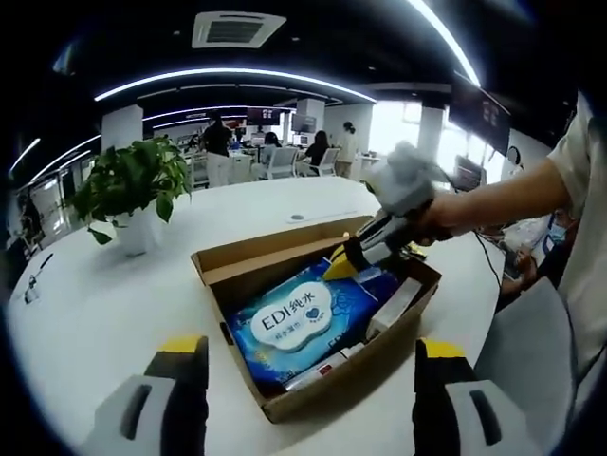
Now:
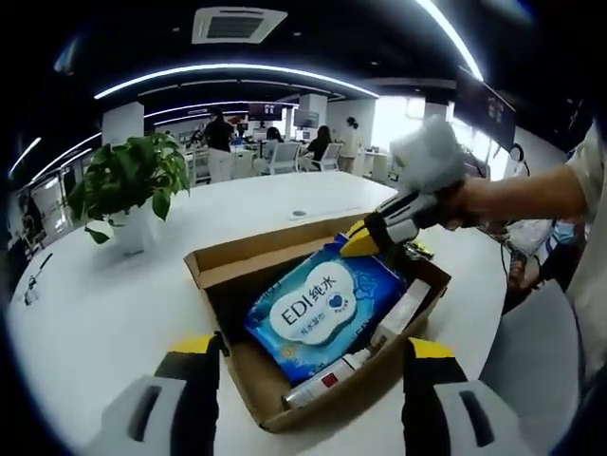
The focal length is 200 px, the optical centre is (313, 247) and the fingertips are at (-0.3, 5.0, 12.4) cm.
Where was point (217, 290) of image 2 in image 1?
[221, 286]
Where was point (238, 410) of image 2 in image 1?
[239, 397]
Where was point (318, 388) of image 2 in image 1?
[313, 376]
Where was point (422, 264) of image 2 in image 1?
[414, 264]
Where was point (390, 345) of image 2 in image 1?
[383, 335]
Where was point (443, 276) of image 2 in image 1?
[434, 275]
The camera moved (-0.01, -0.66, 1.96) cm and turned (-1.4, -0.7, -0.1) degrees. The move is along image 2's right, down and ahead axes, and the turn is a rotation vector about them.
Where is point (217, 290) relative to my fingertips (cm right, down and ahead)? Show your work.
Same point in image 1: (221, 286)
Lens distortion: small
Corrected for the turn = (221, 286) rotated by (1.4, 0.7, 0.1) degrees = (224, 281)
Shift in y = 281 - 290 = -9 px, too small to triangulate
Depth ≈ 20.2 cm
Right of the camera ≈ -10.7 cm
Down from the camera ≈ 4.7 cm
From the fingertips = (right, down, depth) - fingertips = (-10.7, 4.7, 20.2) - (-0.3, 5.0, 12.4) = (-10.4, -0.3, 7.8) cm
Would the fingertips close on that exact spot? no
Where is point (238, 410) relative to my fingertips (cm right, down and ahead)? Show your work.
Same point in image 1: (239, 397)
Lens distortion: too large to triangulate
Depth ≈ 15.3 cm
Right of the camera ≈ -8.2 cm
Down from the camera ≈ 17.8 cm
From the fingertips = (right, down, depth) - fingertips = (-8.2, 17.8, 15.3) - (-0.3, 5.0, 12.4) = (-7.9, 12.8, 2.9) cm
Would the fingertips close on that exact spot? no
